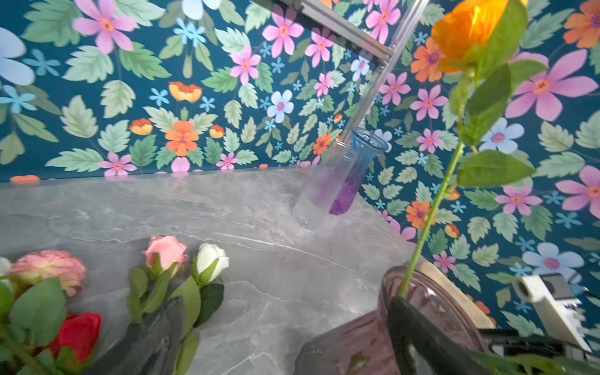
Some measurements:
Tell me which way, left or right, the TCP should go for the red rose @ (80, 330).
Left
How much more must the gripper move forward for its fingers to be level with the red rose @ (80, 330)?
7.4 centimeters
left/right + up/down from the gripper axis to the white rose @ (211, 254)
Left: 11.7 centimeters, then down: 14.5 centimeters
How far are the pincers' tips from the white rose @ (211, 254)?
26.8 centimeters
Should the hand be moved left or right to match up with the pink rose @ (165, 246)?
Left
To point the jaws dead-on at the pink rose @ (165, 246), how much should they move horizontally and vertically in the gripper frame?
Left: 18.0 centimeters, then down: 12.4 centimeters
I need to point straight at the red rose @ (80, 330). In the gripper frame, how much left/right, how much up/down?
Left: 21.4 centimeters, then down: 13.1 centimeters
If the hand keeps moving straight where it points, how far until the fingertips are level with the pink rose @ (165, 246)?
18.6 centimeters
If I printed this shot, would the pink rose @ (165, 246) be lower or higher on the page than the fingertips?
Higher
